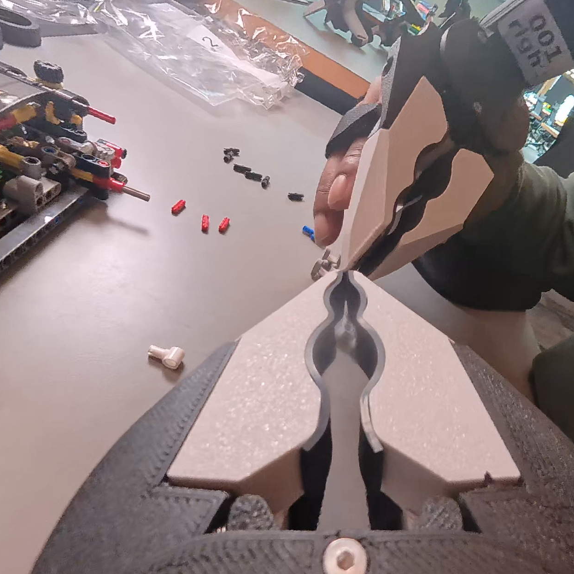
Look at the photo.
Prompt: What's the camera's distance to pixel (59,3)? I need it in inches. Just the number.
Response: 18.8

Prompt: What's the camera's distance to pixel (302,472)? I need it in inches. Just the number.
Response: 2.7

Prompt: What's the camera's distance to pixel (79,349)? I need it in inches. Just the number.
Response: 7.3

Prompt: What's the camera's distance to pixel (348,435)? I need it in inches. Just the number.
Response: 7.6

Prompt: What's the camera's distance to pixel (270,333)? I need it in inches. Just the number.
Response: 4.0

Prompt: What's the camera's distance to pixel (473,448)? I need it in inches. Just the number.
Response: 2.5

